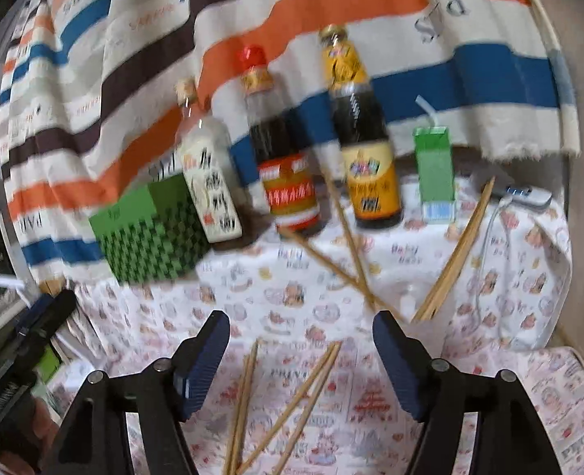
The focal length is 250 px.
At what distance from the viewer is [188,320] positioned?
14.91 inches

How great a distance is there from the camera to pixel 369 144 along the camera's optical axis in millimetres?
240

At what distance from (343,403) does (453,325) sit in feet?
0.60

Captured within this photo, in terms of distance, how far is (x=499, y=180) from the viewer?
267 mm

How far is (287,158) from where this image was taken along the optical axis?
281 millimetres

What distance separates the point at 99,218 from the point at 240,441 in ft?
1.19

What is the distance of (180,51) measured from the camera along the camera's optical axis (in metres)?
0.30

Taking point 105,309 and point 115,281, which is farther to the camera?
point 105,309

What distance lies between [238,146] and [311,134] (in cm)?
9.6

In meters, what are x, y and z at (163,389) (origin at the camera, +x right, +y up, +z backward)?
(-0.041, -0.047, -0.061)

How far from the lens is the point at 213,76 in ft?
0.91

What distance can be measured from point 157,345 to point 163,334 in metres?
0.03

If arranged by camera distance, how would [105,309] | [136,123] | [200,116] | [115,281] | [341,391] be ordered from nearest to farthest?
1. [341,391]
2. [200,116]
3. [136,123]
4. [115,281]
5. [105,309]

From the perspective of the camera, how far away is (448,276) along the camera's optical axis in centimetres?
21.2

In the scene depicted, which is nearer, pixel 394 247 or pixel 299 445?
pixel 299 445

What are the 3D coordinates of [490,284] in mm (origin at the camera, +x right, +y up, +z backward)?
(260, -59, -249)

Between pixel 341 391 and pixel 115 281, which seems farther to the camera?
pixel 115 281

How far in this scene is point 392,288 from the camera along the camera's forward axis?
274mm

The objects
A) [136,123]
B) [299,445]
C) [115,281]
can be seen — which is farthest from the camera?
[115,281]

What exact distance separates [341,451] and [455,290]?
230 millimetres

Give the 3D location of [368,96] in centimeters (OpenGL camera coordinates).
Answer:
(7.8, 14.9, -22.5)

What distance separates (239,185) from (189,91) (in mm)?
153

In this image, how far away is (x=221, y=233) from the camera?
33.4 centimetres
